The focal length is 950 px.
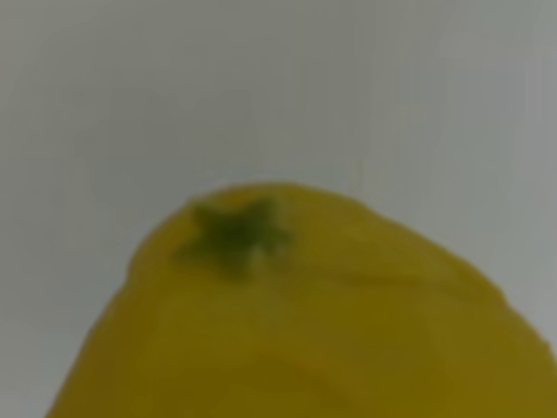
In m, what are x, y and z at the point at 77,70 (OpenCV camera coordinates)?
(-0.040, -0.028, 0.192)

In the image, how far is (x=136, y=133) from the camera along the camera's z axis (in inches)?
7.66

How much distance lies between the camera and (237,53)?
0.19 metres

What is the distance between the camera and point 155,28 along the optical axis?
188 mm

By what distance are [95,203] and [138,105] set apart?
0.076ft

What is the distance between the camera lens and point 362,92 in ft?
0.62

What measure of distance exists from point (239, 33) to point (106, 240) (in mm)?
52

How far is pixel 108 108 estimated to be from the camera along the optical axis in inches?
7.62

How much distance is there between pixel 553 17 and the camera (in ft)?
0.60

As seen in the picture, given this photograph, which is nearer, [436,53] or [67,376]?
[436,53]

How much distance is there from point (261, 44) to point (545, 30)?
0.180 ft

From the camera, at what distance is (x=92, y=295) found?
0.672 ft

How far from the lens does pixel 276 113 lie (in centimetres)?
19.1

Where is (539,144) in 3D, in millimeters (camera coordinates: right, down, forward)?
(52, -13, 190)

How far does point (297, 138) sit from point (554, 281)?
0.202ft

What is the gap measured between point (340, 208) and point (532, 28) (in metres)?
0.05

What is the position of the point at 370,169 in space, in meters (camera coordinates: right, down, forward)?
(0.019, -0.008, 0.193)

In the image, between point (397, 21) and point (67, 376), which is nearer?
point (397, 21)

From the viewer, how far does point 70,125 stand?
0.20 meters

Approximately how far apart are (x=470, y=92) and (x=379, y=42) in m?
0.02
